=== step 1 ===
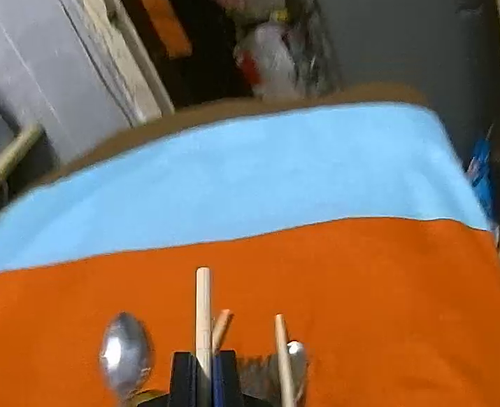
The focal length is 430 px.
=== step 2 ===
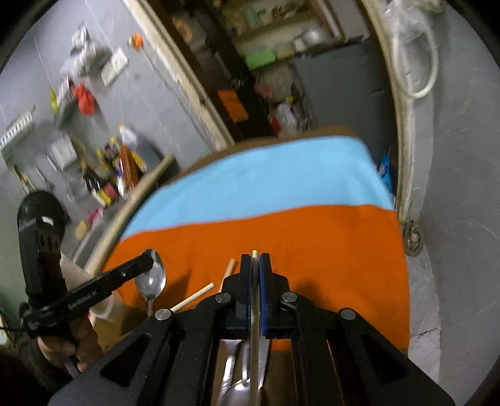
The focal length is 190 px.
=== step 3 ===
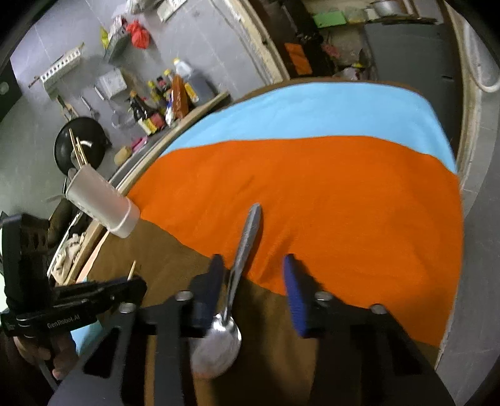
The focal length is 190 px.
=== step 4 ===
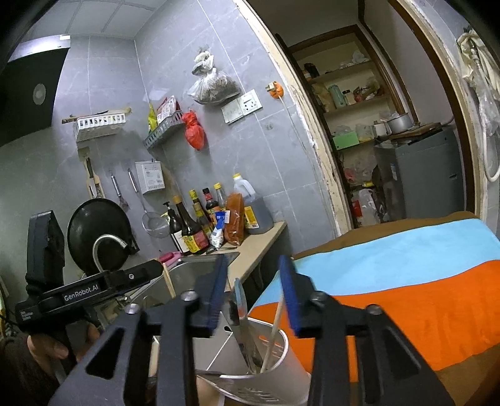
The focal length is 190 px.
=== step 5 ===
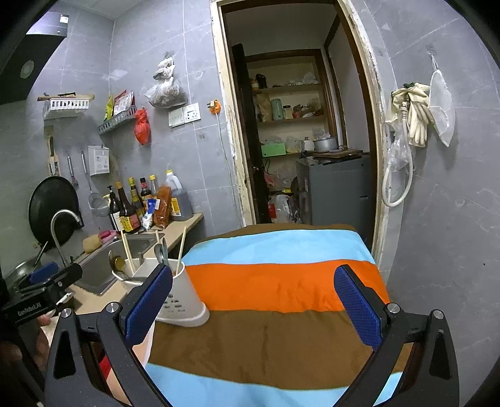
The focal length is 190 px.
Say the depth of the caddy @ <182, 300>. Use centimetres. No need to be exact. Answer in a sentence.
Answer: The depth of the caddy @ <182, 300> is 29 cm.
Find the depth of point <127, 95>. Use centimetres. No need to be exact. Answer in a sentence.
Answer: The z-distance from the camera to point <127, 95> is 74 cm.
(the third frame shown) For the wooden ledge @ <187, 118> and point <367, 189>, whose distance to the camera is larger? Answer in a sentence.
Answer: Of the wooden ledge @ <187, 118> and point <367, 189>, the one sitting further away is the wooden ledge @ <187, 118>.
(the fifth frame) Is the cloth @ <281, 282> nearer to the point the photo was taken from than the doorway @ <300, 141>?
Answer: Yep
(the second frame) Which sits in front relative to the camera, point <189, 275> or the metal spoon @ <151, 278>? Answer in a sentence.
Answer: Weighing point <189, 275> against the metal spoon @ <151, 278> for camera distance, the nearer is the metal spoon @ <151, 278>.
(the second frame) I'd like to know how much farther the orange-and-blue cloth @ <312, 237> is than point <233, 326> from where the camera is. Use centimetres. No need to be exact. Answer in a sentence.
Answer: From the camera, the orange-and-blue cloth @ <312, 237> is more distant than point <233, 326> by 11 cm.
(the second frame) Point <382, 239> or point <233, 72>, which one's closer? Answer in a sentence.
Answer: From the camera's viewpoint, the closer of point <233, 72> and point <382, 239> is point <382, 239>.
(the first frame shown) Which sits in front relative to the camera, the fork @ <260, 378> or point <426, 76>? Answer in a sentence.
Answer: Between the fork @ <260, 378> and point <426, 76>, the one more in the foreground is the fork @ <260, 378>.
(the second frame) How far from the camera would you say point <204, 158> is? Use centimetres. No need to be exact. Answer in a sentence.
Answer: Relative to the camera, point <204, 158> sits at a depth of 44 cm.
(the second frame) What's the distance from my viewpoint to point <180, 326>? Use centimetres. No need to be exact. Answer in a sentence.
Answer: The camera's distance to point <180, 326> comes out to 6 cm.
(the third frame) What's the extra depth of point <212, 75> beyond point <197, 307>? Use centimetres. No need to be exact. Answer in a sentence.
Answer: The depth gap between point <197, 307> and the farther point <212, 75> is 57 cm.
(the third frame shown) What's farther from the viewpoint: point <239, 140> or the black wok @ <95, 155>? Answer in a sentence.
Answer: Between point <239, 140> and the black wok @ <95, 155>, the more distant from the lens is the black wok @ <95, 155>.
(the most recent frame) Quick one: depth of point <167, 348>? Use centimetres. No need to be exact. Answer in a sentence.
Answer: Point <167, 348> lies at roughly 26 cm from the camera.
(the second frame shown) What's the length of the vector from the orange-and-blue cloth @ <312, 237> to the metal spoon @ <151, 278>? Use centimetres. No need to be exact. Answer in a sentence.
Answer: distance from the orange-and-blue cloth @ <312, 237> to the metal spoon @ <151, 278> is roughly 17 cm
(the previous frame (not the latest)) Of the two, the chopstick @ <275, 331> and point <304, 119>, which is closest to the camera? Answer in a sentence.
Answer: For the chopstick @ <275, 331> versus point <304, 119>, closer to the camera is the chopstick @ <275, 331>.
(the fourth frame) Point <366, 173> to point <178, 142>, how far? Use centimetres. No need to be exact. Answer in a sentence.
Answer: Going straight from point <366, 173> to point <178, 142> covers 158 cm.
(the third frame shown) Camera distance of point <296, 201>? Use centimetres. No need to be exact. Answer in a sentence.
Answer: From the lens, point <296, 201> is about 14 cm away.
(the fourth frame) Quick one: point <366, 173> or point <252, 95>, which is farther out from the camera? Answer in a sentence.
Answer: Between point <366, 173> and point <252, 95>, the one that lies farther from the camera is point <366, 173>.
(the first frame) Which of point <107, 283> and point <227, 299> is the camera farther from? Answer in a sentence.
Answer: Of the pair point <107, 283> and point <227, 299>, the one farther out is point <107, 283>.
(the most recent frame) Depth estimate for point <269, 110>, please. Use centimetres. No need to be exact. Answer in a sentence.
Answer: The photo places point <269, 110> at a depth of 189 cm.
